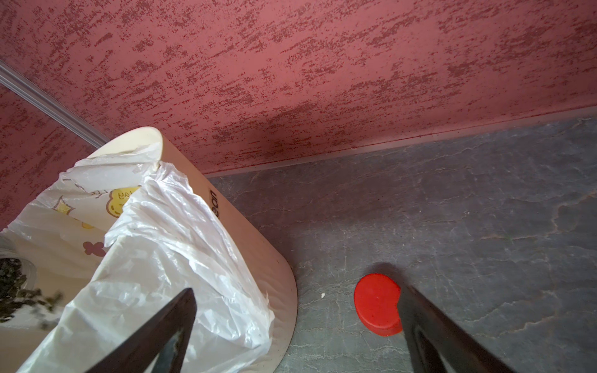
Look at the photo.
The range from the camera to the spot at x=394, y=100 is 0.392 m.
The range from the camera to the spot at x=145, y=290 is 0.121 m.
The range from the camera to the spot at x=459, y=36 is 0.300 m.
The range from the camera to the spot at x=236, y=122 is 0.511 m.
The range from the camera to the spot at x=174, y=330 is 0.080 m.
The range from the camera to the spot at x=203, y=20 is 0.346 m.
